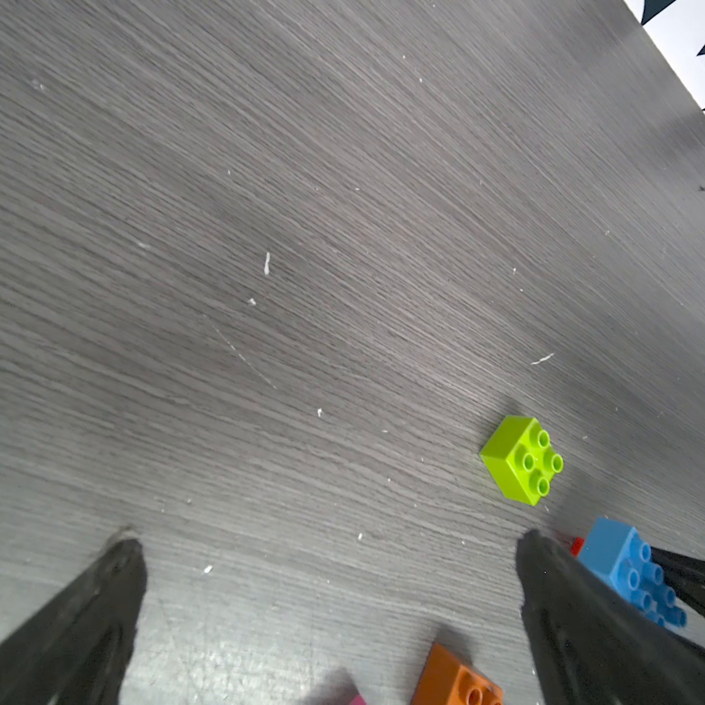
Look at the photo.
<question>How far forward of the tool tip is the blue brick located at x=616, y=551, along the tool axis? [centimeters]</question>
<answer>About 7.2 cm along the axis.</answer>
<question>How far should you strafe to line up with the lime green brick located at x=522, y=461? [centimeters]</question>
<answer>About 9.9 cm to the right.</answer>
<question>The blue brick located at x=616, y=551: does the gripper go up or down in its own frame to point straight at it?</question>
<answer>Move the gripper down.</answer>
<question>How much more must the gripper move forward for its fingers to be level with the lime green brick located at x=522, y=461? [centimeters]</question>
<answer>Still 9.0 cm.</answer>
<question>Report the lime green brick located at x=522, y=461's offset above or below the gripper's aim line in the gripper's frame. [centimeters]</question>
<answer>Move the gripper 5.4 cm down.</answer>
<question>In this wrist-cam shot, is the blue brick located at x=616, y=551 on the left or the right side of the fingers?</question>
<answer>The answer is right.</answer>
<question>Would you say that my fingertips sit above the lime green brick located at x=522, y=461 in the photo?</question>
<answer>No.</answer>
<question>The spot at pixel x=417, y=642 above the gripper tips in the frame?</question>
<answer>No.</answer>
